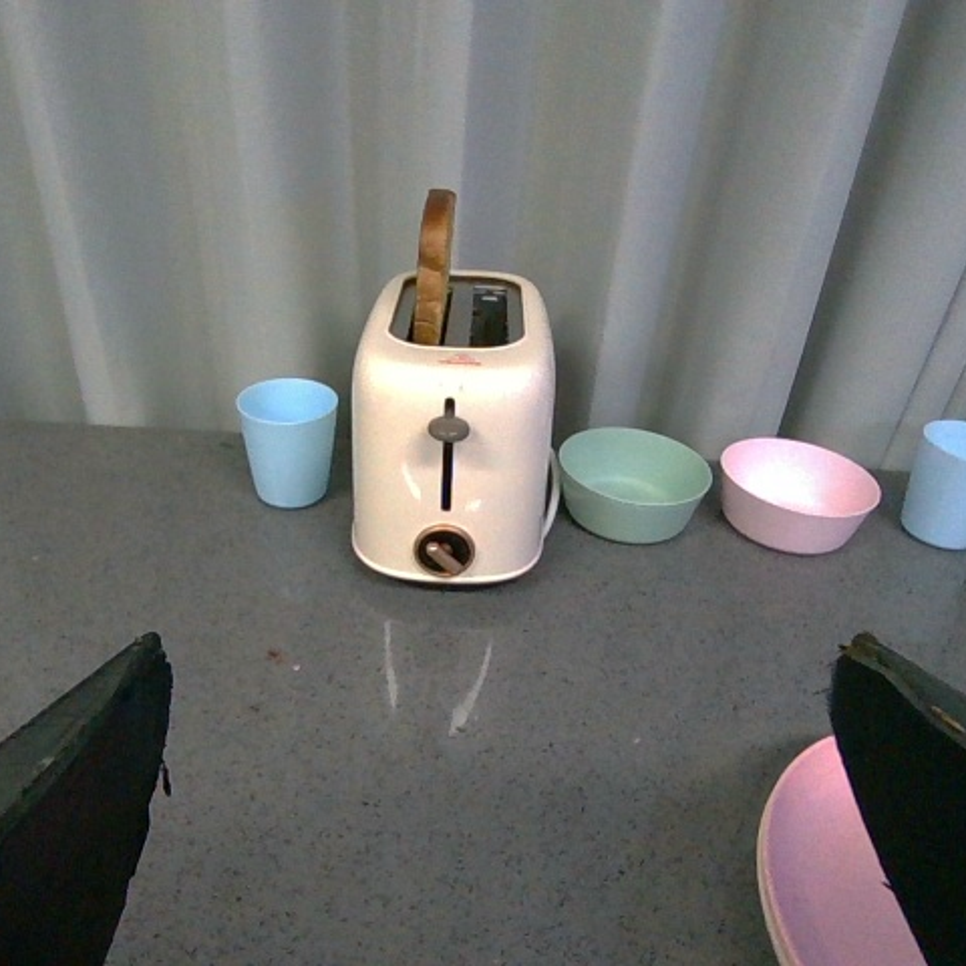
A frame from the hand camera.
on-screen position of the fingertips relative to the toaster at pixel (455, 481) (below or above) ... below
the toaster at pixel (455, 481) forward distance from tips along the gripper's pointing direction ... 14.1 inches
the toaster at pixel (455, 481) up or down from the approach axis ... down
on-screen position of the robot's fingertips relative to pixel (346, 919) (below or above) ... above
